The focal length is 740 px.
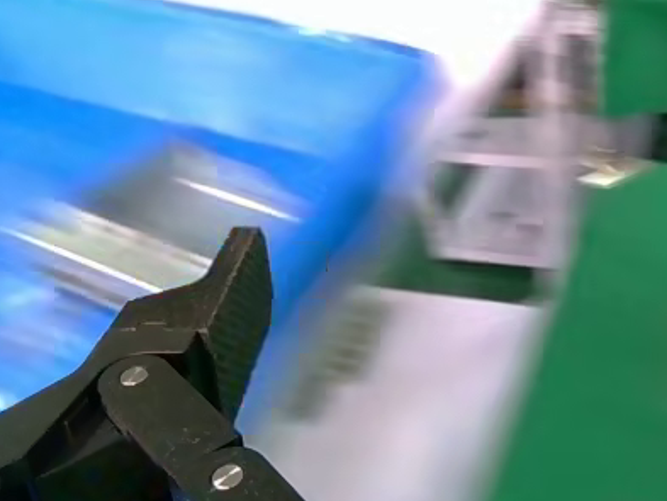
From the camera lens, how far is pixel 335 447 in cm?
71.1

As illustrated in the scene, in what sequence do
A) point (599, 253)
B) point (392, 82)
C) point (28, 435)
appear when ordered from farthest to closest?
point (599, 253), point (392, 82), point (28, 435)

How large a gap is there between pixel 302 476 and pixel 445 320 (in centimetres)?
22.8

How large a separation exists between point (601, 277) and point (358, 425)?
27.0 cm

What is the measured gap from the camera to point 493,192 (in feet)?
6.648

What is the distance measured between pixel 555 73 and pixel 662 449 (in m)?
0.330

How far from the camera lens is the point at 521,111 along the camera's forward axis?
5.888 feet

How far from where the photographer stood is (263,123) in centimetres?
40.4

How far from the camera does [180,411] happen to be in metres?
0.104

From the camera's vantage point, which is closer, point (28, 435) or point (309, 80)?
point (28, 435)

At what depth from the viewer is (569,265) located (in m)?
0.679

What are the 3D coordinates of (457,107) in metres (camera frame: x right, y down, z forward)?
(0.074, -0.085, 0.430)

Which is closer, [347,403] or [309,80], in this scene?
[309,80]

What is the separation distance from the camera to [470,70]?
452mm

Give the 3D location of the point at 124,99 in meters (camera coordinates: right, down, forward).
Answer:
(-0.117, -0.087, 0.440)

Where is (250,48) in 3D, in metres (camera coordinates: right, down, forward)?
(-0.041, -0.103, 0.380)

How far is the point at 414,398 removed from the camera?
736 mm

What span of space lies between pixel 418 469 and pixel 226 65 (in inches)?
16.69

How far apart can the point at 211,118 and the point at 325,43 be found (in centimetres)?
9.2

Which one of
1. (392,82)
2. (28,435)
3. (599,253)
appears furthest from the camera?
(599,253)

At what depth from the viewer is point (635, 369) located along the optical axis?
22.27 inches

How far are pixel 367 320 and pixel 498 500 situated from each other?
338mm
